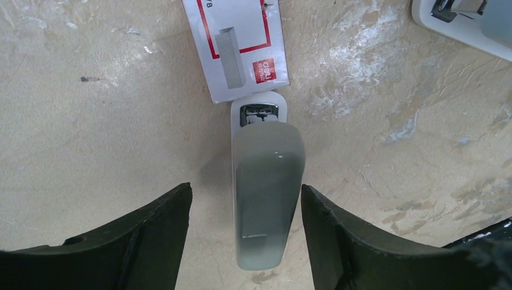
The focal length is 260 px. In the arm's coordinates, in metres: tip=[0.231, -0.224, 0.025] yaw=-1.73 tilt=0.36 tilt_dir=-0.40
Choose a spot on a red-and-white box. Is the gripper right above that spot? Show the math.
Red-and-white box: pixel (235, 25)
Where the gripper would land: (246, 189)
Offset right in the image ≈ -0.002 m
Offset up in the image ≈ 0.085 m
Image right, in the arm's axes = (cos(yaw), sin(yaw)) = (cos(-1.73), sin(-1.73)) = (-0.159, -0.987)
Image up, in the arm's axes = (-sin(yaw), cos(yaw)) = (0.987, -0.159)
Move = offset right × image right + offset up × image up = -0.002 × (-0.159, -0.987) + 0.085 × (0.987, -0.159) = (0.084, -0.012) m
New position = tip + move = (0.231, -0.224) + (0.084, -0.012) = (0.315, -0.236) m
Length of the move = √(0.084² + (-0.012)²) = 0.085 m
Lined up (within 0.02 m)? 0.085 ≥ 0.02, so no
